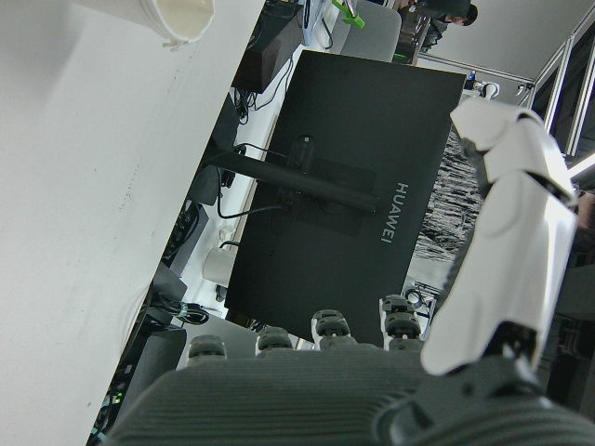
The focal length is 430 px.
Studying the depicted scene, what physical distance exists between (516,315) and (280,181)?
0.642 meters

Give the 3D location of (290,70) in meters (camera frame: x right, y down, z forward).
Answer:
(-0.021, -0.397, 1.094)

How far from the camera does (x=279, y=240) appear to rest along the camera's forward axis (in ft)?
2.636

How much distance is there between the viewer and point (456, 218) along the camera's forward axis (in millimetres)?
1510

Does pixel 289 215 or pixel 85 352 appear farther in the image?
pixel 289 215

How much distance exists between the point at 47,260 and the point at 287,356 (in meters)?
0.374

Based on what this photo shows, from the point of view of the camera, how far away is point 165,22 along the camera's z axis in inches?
10.59

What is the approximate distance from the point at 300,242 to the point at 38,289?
0.462 metres

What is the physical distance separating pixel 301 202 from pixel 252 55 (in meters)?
0.266

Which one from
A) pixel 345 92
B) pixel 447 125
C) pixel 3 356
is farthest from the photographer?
pixel 345 92

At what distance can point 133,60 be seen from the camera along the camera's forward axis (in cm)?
42.6

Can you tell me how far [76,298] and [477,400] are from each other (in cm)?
46.2

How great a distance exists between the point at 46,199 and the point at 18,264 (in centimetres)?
6.0

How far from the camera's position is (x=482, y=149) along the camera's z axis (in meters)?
0.118

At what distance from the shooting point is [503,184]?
106mm

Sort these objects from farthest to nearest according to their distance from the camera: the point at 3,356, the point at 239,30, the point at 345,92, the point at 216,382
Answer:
the point at 345,92, the point at 239,30, the point at 3,356, the point at 216,382

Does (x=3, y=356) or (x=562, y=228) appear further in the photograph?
(x=3, y=356)

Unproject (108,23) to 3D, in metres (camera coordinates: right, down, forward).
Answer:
(-0.168, -0.179, 0.380)

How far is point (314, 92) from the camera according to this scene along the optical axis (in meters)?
0.820

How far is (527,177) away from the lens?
0.102m

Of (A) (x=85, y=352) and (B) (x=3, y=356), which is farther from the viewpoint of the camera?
(A) (x=85, y=352)

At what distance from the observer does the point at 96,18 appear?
36.5 cm

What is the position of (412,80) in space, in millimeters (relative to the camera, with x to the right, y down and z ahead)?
(199, -257, 757)
